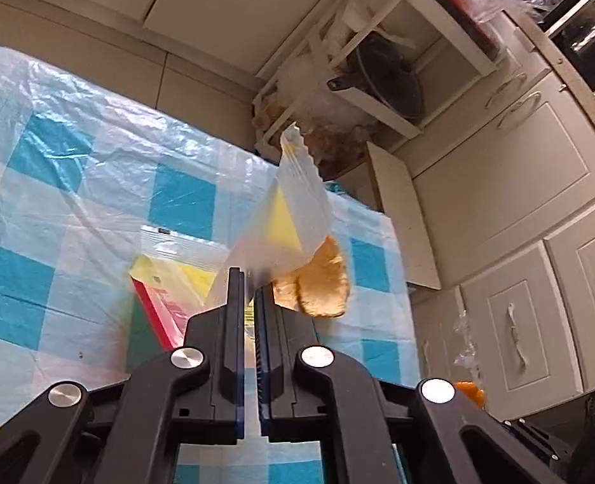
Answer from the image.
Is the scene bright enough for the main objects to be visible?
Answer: Yes, it is adequately lit.
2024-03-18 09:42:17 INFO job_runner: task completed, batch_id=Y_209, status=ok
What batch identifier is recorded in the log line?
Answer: The recorded batch identifier is Y_209.
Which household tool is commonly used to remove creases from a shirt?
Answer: A clothes iron.
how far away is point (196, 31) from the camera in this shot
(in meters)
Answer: 0.898 m, roughly.
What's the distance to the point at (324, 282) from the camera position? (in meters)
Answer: The point at (324, 282) sits about 0.348 m away.
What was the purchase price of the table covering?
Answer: The photo does not show what the table covering cost.
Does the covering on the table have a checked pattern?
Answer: Yes, it does.
